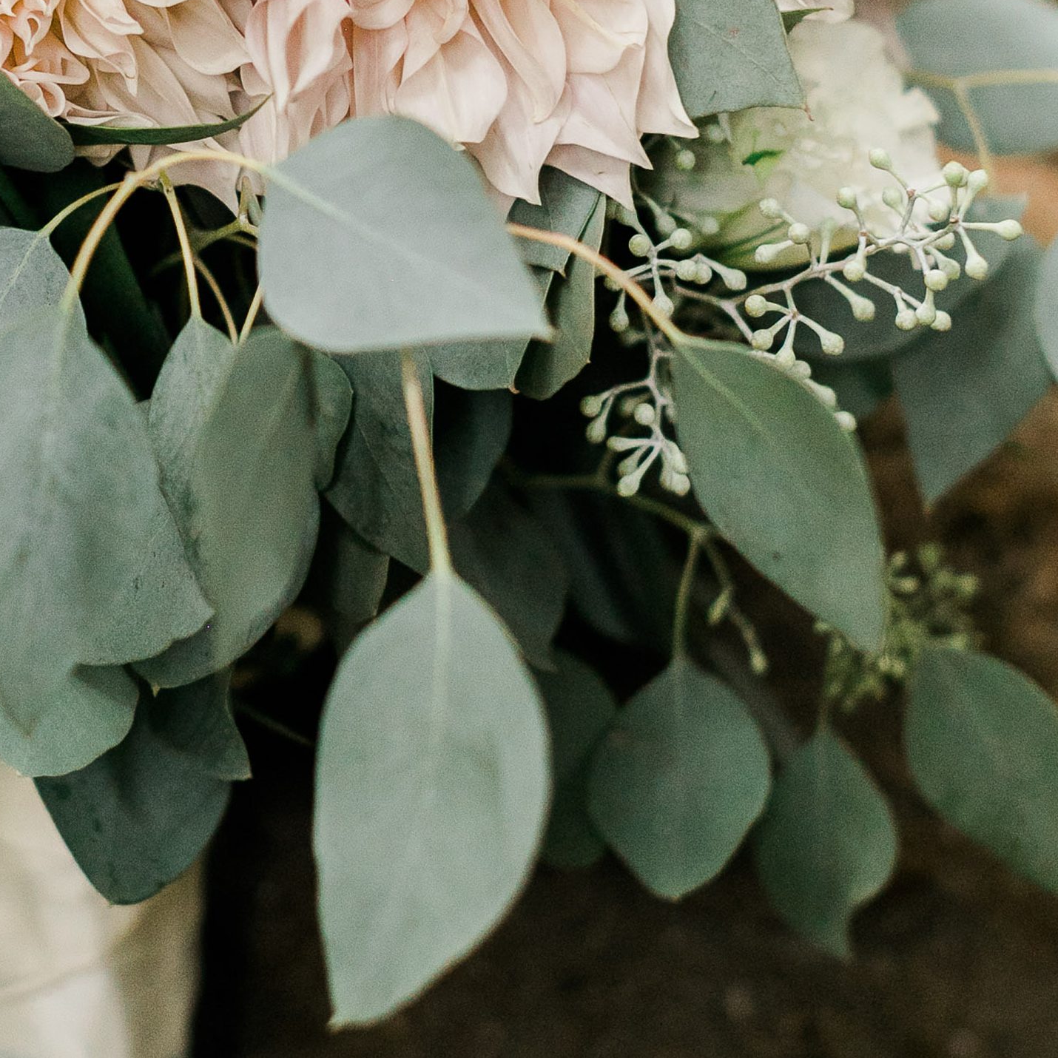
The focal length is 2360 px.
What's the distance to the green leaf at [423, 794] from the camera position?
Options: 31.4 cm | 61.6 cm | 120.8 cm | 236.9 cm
31.4 cm
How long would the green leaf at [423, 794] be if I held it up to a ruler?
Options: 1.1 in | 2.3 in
2.3 in
